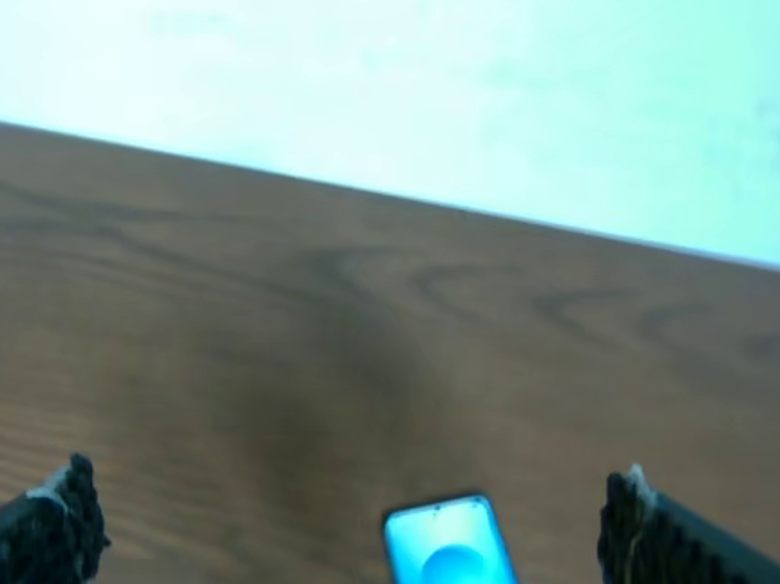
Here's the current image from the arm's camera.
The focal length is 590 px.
[request] find the forward offset of the phone from the fingertips along the tool axis
In centimeters, please.
[reply] 18 centimetres ahead.
[request] Sideways distance, fingertips to the phone? In centimeters, please.
[reply] 6 centimetres to the right, approximately.
[request] How far up or down in the gripper frame must the TCP shift to be aligned with the phone? In centimeters, please.
[reply] Move 24 centimetres down.
